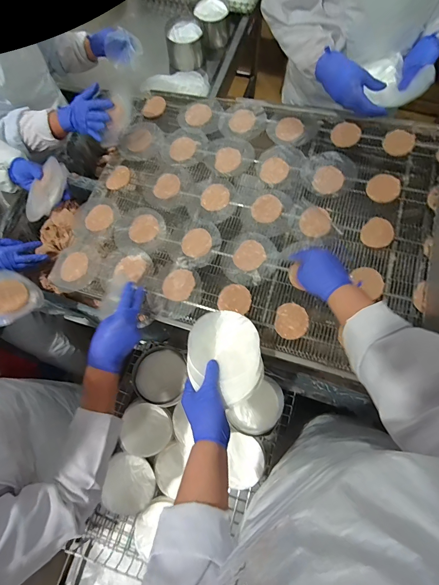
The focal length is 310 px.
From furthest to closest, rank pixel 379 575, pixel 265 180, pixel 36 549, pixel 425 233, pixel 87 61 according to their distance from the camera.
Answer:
pixel 87 61, pixel 265 180, pixel 425 233, pixel 36 549, pixel 379 575

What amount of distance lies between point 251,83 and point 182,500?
232.5 centimetres

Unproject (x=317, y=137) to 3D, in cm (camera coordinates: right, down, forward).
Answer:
(24.1, -38.2, 76.3)

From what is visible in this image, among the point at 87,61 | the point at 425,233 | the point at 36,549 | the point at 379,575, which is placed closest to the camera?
the point at 379,575

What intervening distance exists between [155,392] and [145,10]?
1.535 m

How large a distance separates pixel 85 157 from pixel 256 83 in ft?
4.940

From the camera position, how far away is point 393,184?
0.691 meters

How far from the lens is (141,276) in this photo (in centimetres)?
68.5

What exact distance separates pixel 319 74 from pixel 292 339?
60.1 cm

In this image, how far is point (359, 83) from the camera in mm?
659

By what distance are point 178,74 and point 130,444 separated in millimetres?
1283

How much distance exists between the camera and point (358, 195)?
2.298 ft

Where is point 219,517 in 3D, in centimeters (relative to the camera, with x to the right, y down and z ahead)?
(0.0, 27.0, 37.3)

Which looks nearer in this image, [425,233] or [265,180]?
[425,233]

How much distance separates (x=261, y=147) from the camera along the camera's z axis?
2.531ft

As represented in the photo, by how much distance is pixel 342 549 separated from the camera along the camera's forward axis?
6.68 inches

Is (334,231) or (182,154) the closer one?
(334,231)

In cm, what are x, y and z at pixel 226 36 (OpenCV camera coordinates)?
(2.8, -100.1, 121.7)

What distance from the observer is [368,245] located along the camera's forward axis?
0.652m

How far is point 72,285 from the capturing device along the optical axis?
2.281ft

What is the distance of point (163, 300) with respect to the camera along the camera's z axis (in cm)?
67.1

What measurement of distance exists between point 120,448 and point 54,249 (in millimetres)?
606

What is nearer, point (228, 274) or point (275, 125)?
point (228, 274)
